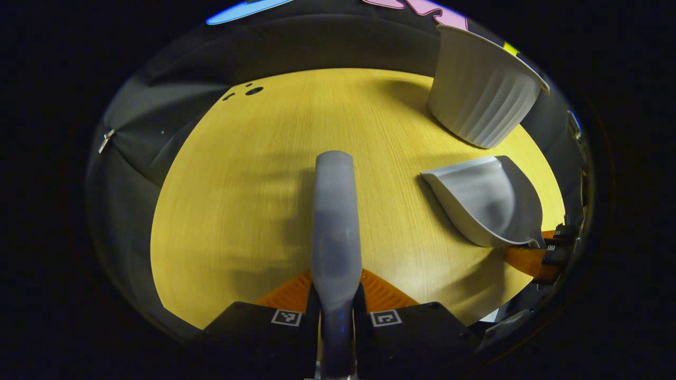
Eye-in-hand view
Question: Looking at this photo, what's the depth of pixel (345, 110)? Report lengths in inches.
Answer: 10.7 in

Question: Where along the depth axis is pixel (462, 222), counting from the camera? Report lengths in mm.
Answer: 149 mm

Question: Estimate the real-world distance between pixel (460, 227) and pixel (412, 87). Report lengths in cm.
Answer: 41.8 cm

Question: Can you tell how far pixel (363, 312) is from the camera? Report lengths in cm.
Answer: 7.4 cm

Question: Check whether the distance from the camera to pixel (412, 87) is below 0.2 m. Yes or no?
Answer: no

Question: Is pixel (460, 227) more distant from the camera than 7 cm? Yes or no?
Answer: yes

